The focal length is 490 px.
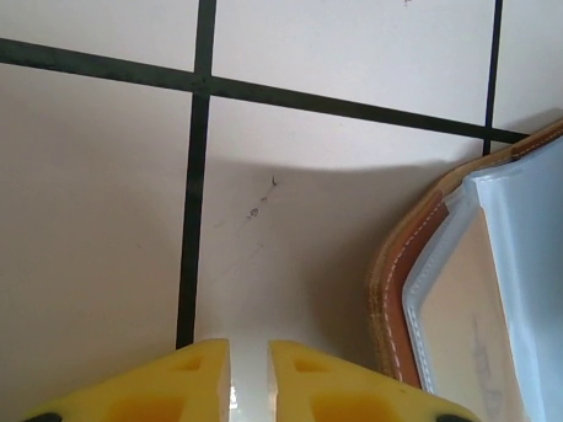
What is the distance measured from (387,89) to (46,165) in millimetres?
86

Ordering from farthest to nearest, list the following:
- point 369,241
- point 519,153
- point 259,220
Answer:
point 519,153
point 369,241
point 259,220

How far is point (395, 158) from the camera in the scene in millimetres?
131

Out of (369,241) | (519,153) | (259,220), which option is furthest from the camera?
(519,153)

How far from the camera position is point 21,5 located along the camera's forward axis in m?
0.07

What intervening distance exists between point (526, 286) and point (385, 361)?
0.08m

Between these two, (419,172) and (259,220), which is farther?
(419,172)

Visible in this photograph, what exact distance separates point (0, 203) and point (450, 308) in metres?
0.09

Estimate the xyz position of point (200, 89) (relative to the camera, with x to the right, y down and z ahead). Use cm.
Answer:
(-1.6, -2.4, 9.5)

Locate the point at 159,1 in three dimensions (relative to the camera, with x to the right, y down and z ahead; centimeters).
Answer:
(-2.3, -4.0, 8.8)

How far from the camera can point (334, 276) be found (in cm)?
12.2

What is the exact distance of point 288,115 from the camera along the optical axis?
0.357 ft

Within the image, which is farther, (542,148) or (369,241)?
(542,148)

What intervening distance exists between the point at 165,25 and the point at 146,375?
0.205 feet

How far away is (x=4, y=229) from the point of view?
0.08 metres

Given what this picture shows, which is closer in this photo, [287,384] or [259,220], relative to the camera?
[287,384]

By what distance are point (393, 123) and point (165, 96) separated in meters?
0.06

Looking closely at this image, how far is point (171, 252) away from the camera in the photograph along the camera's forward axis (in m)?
0.10

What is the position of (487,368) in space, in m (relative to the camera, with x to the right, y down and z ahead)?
(0.052, 0.040, 0.129)

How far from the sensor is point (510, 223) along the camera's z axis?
145 millimetres

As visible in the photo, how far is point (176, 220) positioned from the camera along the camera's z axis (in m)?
0.10

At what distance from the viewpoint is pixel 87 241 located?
0.09 m
